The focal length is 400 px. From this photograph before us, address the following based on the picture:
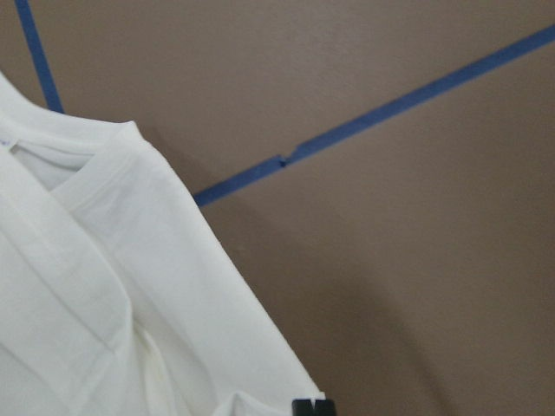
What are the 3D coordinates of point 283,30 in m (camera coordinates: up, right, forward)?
(0.118, 0.003, 0.268)

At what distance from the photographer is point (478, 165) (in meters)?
0.234

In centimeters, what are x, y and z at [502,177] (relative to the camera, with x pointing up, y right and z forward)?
(1.7, 12.9, 23.1)

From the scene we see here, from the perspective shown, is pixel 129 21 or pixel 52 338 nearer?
pixel 52 338

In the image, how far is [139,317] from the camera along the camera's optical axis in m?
0.237

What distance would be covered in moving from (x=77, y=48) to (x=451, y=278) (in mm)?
297

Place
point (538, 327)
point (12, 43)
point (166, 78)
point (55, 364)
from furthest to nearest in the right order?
point (12, 43) > point (166, 78) > point (55, 364) > point (538, 327)

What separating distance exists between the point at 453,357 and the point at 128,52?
28.5cm

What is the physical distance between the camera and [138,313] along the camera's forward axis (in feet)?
0.777

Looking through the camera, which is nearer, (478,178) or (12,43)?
(478,178)

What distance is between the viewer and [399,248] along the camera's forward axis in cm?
22.8

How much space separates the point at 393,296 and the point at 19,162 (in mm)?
251

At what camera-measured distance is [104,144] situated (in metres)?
0.254

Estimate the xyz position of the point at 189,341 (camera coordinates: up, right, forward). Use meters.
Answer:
(-0.076, -0.050, 0.224)

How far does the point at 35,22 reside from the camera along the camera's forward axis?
305 millimetres

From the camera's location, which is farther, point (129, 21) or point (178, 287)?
point (129, 21)

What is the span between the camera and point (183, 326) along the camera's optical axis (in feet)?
0.741

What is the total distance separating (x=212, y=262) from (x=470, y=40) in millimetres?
211

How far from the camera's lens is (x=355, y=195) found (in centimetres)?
23.7

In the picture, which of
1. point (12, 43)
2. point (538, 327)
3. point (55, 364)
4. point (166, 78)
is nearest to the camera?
point (538, 327)

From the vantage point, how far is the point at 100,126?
0.261 metres

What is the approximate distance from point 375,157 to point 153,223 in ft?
0.454

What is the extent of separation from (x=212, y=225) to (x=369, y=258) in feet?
0.313
